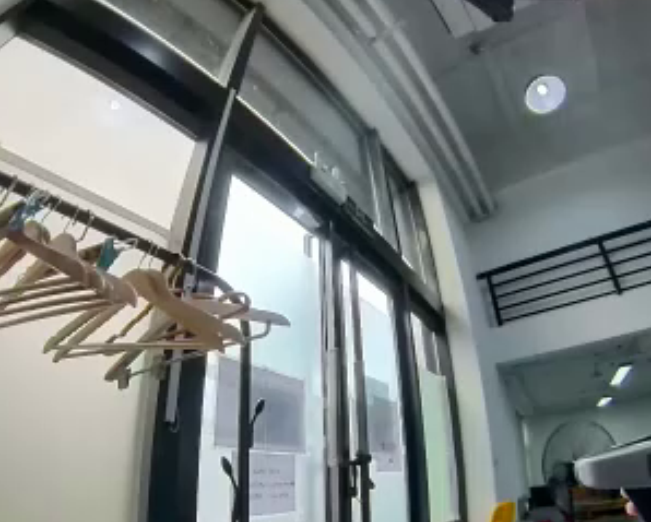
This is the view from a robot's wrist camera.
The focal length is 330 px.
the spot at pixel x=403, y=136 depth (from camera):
385.0 centimeters
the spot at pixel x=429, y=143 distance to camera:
419.7 centimeters
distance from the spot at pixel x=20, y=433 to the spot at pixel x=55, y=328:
26.7 centimeters
